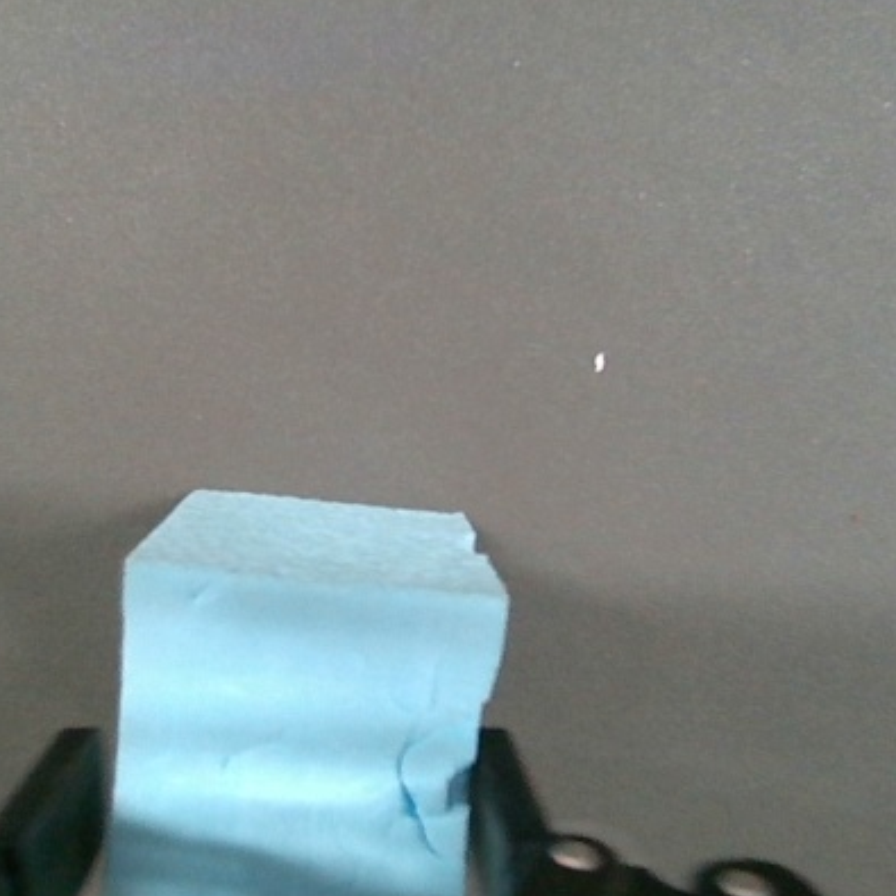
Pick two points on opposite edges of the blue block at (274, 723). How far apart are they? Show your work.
Real span: about 5.5 cm
Edges: (121, 707), (476, 745)
Span in the image = sqrt((476 - 121)^2 + (745 - 707)^2) = 357 px
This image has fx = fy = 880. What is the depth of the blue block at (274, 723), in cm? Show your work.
Distance = focal length * real span / span in the image = 880 * 5.5 / 357 = 13.6 cm
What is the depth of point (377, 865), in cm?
13.8
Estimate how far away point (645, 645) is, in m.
0.190
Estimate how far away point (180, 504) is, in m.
0.187
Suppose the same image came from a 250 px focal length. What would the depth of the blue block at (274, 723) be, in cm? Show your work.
Distance = focal length * real span / span in the image = 250 * 5.5 / 357 = 3.9 cm
